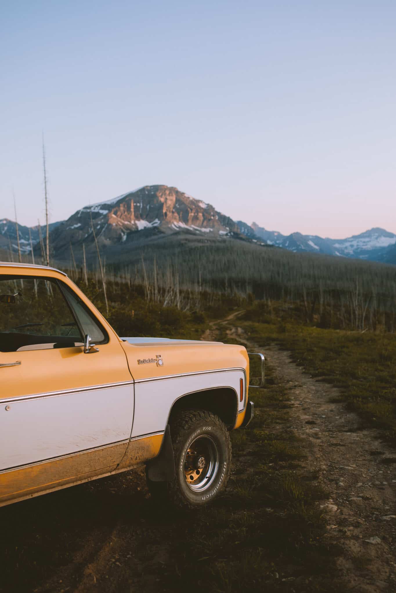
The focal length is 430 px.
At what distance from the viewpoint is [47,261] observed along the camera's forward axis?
22.4 m

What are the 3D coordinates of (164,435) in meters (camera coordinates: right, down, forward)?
(-0.31, 1.28, 3.98)

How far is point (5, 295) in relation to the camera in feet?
12.6

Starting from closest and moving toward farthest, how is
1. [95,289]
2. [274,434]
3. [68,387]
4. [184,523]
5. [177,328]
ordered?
1. [68,387]
2. [184,523]
3. [274,434]
4. [95,289]
5. [177,328]

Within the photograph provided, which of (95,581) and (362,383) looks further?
(362,383)

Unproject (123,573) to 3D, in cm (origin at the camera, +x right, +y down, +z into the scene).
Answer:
(-57, 212, 331)

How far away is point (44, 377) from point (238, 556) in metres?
2.10

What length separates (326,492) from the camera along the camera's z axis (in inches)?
188

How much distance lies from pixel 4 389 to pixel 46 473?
2.45 ft

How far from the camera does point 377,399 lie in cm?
930

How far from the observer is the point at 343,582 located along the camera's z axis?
124 inches

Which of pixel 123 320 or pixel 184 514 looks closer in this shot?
pixel 184 514

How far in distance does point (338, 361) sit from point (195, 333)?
15.4 metres

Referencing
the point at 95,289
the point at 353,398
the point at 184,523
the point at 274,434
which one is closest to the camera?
the point at 184,523

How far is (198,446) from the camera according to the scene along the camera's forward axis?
4.58m

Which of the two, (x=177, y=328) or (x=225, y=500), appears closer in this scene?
(x=225, y=500)

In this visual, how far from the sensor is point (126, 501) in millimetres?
4547

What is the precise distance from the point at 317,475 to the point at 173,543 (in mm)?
2389

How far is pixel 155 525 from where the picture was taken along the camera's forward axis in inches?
158

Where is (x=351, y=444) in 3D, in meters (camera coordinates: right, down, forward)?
(2.38, 2.29, 6.73)

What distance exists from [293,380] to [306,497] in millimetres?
7910

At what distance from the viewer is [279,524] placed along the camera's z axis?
393 centimetres

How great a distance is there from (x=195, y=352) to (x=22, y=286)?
6.37 ft
